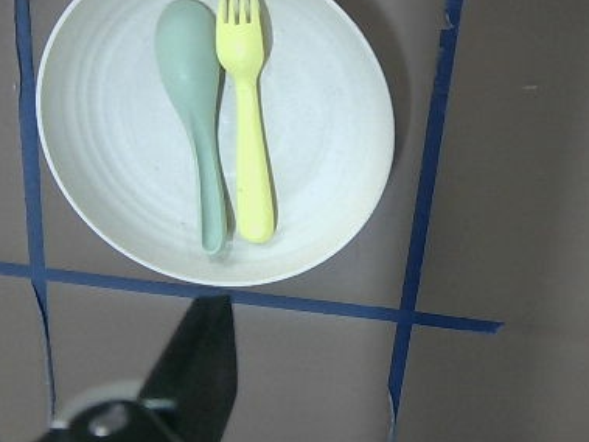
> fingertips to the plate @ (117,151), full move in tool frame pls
left 0.183 m, down 0.028 m, forward 0.265 m
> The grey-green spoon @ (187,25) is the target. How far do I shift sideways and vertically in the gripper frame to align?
left 0.132 m, up 0.046 m
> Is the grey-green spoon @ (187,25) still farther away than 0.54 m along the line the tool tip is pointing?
no
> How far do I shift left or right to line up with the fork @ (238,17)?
left 0.104 m
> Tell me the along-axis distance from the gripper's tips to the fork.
approximately 0.249 m
